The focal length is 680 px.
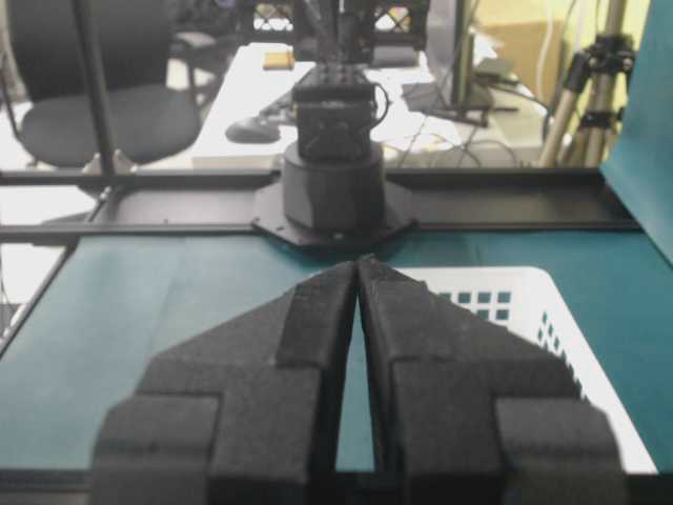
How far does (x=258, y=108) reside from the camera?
144.5cm

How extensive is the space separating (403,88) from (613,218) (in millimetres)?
880

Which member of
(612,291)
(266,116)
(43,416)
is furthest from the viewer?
(266,116)

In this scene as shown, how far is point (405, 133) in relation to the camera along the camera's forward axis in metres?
1.387

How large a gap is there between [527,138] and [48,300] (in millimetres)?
1084

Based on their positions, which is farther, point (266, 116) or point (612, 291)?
point (266, 116)

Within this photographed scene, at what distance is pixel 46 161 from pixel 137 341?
1.048 metres

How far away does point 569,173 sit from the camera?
94.7cm

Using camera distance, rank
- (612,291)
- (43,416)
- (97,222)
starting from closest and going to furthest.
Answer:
(43,416), (612,291), (97,222)

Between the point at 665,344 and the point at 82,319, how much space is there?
1.798ft

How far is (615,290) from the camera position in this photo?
0.708 meters

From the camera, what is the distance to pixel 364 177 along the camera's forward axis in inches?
28.91

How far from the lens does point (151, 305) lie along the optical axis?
2.230 feet

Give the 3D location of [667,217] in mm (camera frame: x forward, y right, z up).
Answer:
(753, 369, 50)

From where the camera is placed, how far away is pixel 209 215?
85.4cm

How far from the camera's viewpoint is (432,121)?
4.887 feet

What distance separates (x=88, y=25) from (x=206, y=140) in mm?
453

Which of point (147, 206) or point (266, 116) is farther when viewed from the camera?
point (266, 116)

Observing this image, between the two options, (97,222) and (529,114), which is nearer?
(97,222)

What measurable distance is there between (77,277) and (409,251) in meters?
0.362

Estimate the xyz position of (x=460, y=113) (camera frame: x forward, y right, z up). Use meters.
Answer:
(1.563, 0.292, 0.341)

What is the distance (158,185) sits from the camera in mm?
928

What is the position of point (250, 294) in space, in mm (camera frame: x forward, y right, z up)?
(699, -83, -32)
